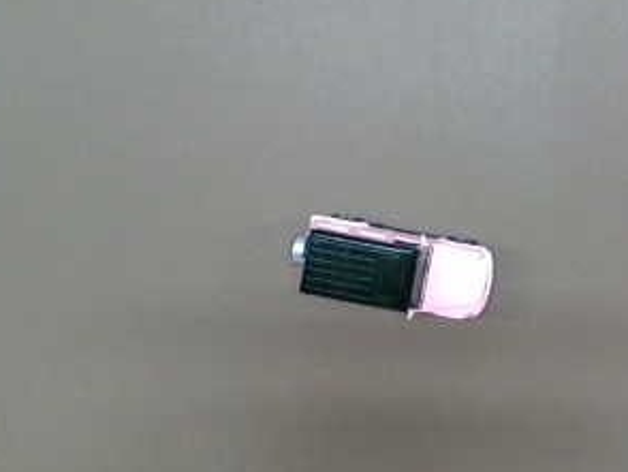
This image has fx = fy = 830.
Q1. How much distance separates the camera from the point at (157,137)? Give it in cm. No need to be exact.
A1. 59 cm

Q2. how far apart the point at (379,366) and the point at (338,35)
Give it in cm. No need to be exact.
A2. 23 cm

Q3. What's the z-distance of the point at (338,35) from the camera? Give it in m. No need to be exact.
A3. 0.56 m

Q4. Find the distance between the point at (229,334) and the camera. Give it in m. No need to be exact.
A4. 0.60 m

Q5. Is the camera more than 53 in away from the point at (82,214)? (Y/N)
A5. N

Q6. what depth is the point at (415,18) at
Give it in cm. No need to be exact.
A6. 54 cm

